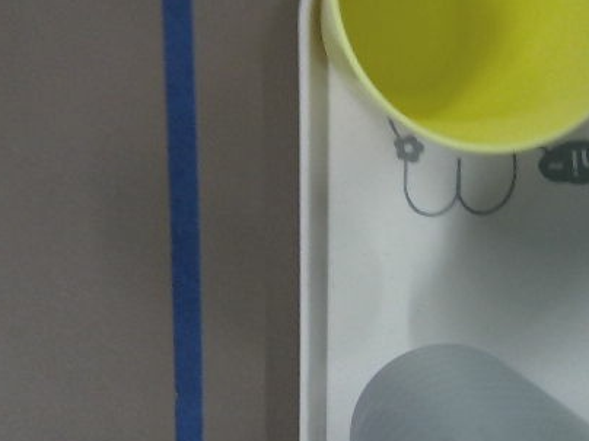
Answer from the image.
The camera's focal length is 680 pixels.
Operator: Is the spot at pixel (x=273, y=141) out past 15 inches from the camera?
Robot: no
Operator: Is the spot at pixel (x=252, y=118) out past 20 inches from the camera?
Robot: no
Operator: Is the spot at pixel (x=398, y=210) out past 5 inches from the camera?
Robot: yes
